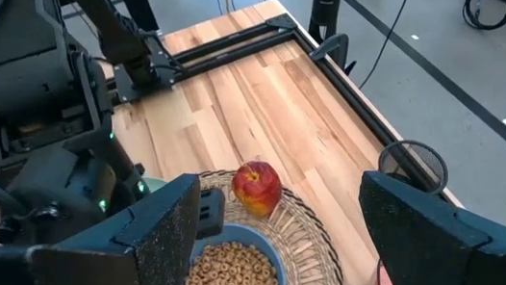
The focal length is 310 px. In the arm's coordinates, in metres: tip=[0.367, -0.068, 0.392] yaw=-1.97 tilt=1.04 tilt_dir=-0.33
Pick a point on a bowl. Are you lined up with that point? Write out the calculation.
Bowl: pixel (239, 233)
Where the gripper would land if it went straight down: below the image
Gap right in the image: about -0.070 m
Gap up in the image: about 0.102 m
Image right, in the arm's axes = (cos(yaw), sin(yaw)) = (cos(-1.97), sin(-1.97)) = (-0.389, -0.921)
Image up, in the arm's axes = (-sin(yaw), cos(yaw)) = (0.921, -0.389)
Move = gap right * image right + gap up * image up = -0.070 * (-0.389, -0.921) + 0.102 * (0.921, -0.389) = (0.121, 0.025) m
Goal = tip + move = (0.367, -0.068) + (0.121, 0.025) = (0.488, -0.043) m
Distance to move = sqrt(0.121^2 + 0.025^2) = 0.124 m
Lined up (within 0.02 m)? 0.124 >= 0.02, so no
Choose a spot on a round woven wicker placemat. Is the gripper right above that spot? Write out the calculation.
Round woven wicker placemat: pixel (293, 230)
Where the gripper would land if it went straight down: below the image
Gap right in the image: about 0.007 m
Gap up in the image: about 0.125 m
Image right, in the arm's axes = (cos(yaw), sin(yaw)) = (cos(-1.97), sin(-1.97)) = (-0.389, -0.921)
Image up, in the arm's axes = (-sin(yaw), cos(yaw)) = (0.921, -0.389)
Move = gap right * image right + gap up * image up = 0.007 * (-0.389, -0.921) + 0.125 * (0.921, -0.389) = (0.112, -0.055) m
Goal = tip + move = (0.367, -0.068) + (0.112, -0.055) = (0.479, -0.123) m
Distance to move = sqrt(0.112^2 + (-0.055)^2) = 0.125 m
Lined up (within 0.02 m)? 0.125 >= 0.02, so no
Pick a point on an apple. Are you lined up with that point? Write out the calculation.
Apple: pixel (255, 182)
Where the gripper would land if it went straight down: below the image
Gap right in the image: about -0.045 m
Gap up in the image: about 0.168 m
Image right, in the arm's axes = (cos(yaw), sin(yaw)) = (cos(-1.97), sin(-1.97)) = (-0.389, -0.921)
Image up, in the arm's axes = (-sin(yaw), cos(yaw)) = (0.921, -0.389)
Move = gap right * image right + gap up * image up = -0.045 * (-0.389, -0.921) + 0.168 * (0.921, -0.389) = (0.172, -0.024) m
Goal = tip + move = (0.367, -0.068) + (0.172, -0.024) = (0.539, -0.092) m
Distance to move = sqrt(0.172^2 + (-0.024)^2) = 0.174 m
Lined up (within 0.02 m)? 0.174 >= 0.02, so no
